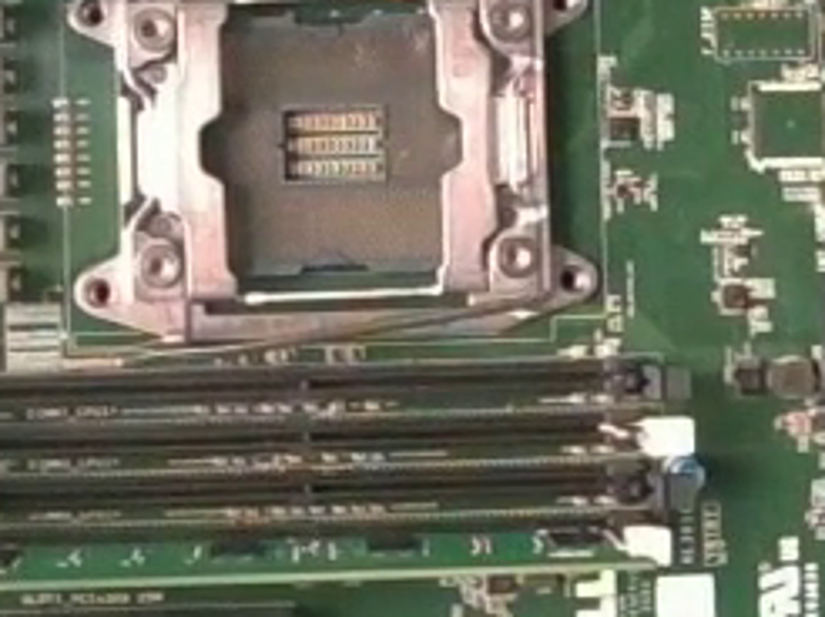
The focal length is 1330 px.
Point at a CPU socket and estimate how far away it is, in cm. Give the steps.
Pixel: (330, 115)
Opposite edges: (120, 147), (546, 132)
Size in the image = sqrt((546 - 120)^2 + (147 - 132)^2) = 426 px
Physical size: about 8.4 cm
Distance = focal length * physical size / size in the image = 1330 * 8.4 / 426 = 26.2 cm
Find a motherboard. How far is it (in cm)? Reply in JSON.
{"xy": [233, 182], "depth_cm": 26.2}
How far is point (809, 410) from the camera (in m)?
0.266
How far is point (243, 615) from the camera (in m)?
0.261
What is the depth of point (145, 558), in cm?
25.8
